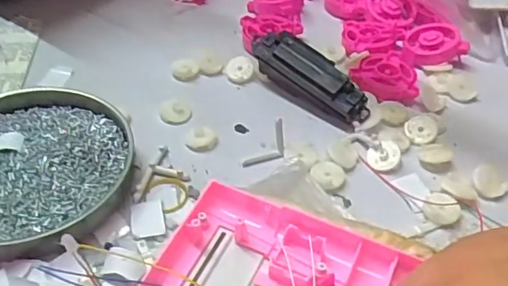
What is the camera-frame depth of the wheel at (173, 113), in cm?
41.1
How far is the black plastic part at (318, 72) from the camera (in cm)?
41.5
